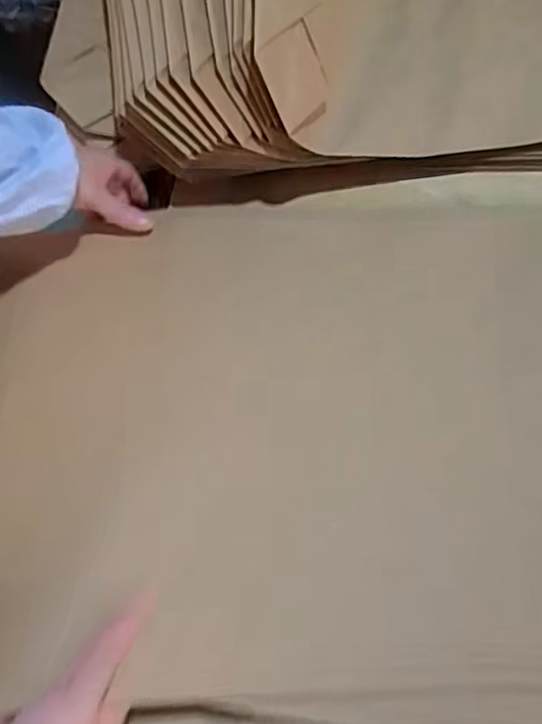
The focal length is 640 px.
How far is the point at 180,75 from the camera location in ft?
1.704

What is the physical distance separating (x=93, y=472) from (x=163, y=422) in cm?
6.1

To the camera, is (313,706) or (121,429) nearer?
(313,706)

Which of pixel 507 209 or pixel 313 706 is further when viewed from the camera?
pixel 507 209

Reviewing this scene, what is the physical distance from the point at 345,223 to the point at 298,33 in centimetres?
17.1

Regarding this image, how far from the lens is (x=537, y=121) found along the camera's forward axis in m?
0.577

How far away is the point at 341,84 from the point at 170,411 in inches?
13.08

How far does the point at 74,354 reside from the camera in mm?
551

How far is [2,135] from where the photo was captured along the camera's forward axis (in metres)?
0.486

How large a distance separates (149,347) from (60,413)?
0.274ft

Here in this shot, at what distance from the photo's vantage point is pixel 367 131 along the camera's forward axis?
0.580 meters

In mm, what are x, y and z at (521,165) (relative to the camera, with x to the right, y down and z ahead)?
(251, -198, 596)

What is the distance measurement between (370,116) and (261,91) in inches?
4.72

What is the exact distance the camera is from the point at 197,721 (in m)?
0.490

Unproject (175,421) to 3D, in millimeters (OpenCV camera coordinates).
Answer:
(-73, 43, 531)

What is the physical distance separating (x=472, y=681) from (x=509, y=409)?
0.641 feet

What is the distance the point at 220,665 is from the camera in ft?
1.423

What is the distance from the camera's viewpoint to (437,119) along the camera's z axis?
586 mm

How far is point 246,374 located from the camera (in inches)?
21.34

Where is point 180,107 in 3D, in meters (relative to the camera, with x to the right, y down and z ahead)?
(-0.076, -0.220, 0.534)

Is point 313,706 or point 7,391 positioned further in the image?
point 7,391
